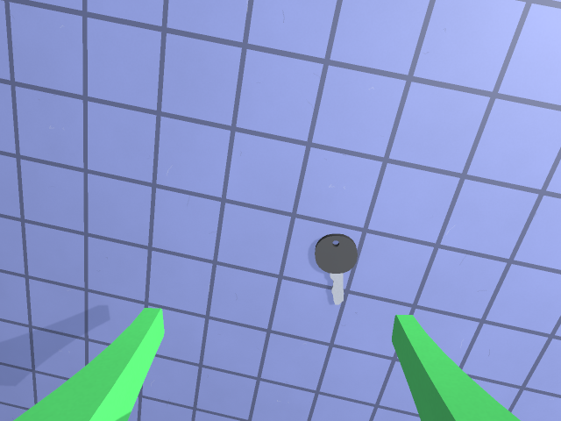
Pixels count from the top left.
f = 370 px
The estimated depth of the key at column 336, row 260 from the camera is 21.5 centimeters.
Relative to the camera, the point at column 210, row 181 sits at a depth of 21.0 centimeters.
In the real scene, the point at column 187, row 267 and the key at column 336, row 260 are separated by 9.3 centimeters, point to point.
